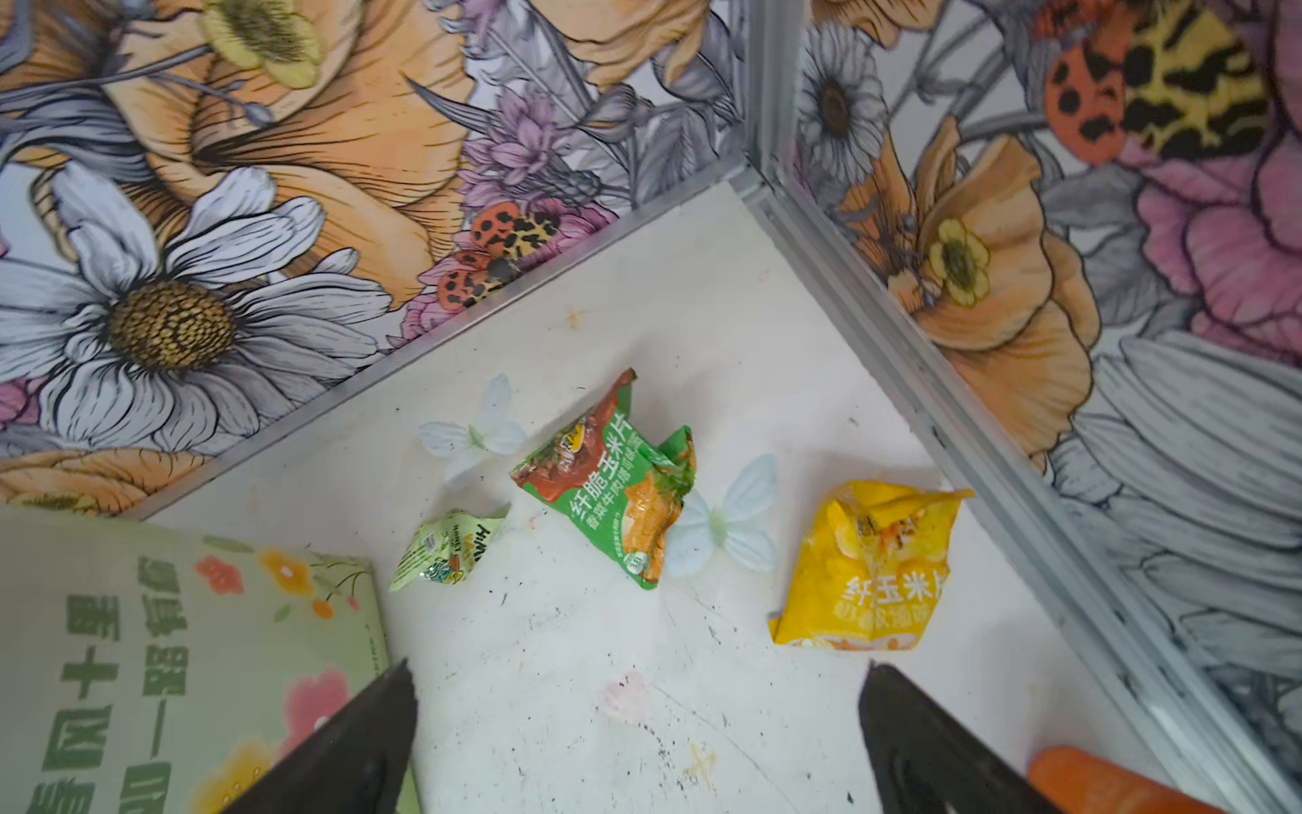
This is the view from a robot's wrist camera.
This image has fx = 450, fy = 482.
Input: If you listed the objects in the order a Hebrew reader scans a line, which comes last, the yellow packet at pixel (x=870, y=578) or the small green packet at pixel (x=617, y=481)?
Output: The small green packet
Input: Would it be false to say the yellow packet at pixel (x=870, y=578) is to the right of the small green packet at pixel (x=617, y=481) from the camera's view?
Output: No
